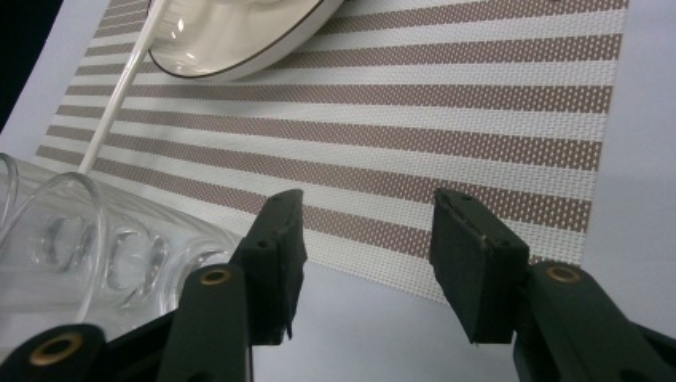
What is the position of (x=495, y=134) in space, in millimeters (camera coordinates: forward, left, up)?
(142, -64, 24)

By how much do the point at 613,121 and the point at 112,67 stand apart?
38.2cm

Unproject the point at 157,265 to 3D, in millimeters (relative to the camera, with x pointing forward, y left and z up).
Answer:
(187, 98, -40)

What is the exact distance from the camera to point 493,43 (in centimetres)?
15.4

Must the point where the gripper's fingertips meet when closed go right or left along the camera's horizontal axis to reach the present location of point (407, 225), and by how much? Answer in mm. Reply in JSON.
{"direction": "right", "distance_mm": 21}

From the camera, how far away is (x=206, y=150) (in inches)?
8.78

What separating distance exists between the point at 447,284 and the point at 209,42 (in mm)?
228

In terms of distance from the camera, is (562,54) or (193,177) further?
(193,177)

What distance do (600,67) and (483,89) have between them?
1.62 inches

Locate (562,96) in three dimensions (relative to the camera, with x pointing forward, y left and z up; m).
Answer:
(0.134, -0.087, 0.037)

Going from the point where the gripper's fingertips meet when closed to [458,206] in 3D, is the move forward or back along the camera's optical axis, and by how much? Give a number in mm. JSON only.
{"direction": "back", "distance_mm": 24}

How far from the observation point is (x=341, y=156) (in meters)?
0.173

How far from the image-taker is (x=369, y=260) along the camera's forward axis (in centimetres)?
15.0

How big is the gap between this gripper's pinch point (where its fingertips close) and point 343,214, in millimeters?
51

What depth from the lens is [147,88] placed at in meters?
0.282

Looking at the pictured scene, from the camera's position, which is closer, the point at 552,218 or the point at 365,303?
the point at 552,218

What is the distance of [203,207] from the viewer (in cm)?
20.8

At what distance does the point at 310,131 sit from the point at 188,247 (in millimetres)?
88

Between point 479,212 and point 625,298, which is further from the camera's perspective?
point 625,298

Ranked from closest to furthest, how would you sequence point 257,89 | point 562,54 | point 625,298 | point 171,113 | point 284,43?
1. point 625,298
2. point 562,54
3. point 284,43
4. point 257,89
5. point 171,113

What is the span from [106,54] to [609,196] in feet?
1.359

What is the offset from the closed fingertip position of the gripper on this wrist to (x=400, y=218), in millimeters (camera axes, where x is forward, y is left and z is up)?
(37, -18, -5)

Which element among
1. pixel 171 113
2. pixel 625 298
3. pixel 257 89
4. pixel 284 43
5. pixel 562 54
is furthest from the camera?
pixel 171 113

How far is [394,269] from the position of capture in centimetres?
14.4

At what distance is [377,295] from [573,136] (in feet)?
0.318

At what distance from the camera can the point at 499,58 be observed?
151mm

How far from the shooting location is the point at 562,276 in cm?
6.7
